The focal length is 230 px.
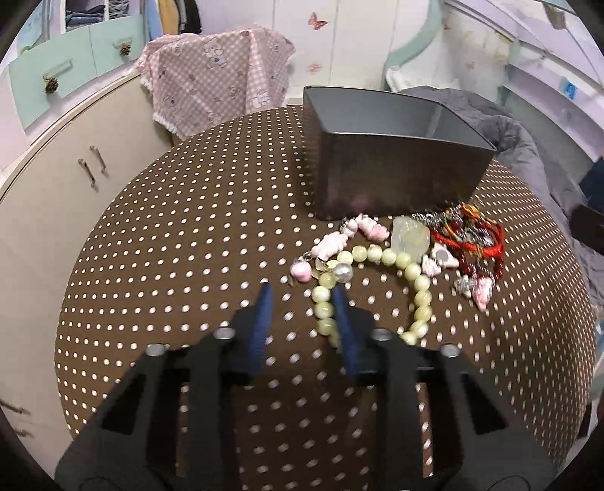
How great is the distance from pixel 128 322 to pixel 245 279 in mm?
84

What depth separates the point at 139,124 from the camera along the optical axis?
0.657 m

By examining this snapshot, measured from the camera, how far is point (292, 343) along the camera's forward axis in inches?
4.31

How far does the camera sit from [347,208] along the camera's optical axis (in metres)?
0.158

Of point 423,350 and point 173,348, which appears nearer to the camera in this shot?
point 423,350

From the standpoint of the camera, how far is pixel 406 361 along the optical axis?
0.198 feet

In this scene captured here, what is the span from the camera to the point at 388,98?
0.179m

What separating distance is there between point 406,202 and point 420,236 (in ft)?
0.094

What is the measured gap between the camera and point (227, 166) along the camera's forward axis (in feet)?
0.664

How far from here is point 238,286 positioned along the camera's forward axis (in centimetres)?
12.9

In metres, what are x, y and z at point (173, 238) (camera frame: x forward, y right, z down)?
(0.149, -0.093, 0.003)

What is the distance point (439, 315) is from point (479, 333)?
0.113 ft

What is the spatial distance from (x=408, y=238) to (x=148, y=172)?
0.248 meters

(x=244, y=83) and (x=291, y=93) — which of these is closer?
(x=244, y=83)

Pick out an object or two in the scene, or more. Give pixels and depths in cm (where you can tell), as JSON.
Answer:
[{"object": "pale green bead bracelet", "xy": [378, 280]}, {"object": "red cord bracelets", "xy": [476, 242]}, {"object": "grey box", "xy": [393, 159], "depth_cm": 12.8}]

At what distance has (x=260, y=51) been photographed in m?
0.669

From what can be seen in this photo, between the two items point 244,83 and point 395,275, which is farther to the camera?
point 244,83

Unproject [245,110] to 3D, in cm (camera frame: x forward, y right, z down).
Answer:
(77.4, -21.7, -46.7)
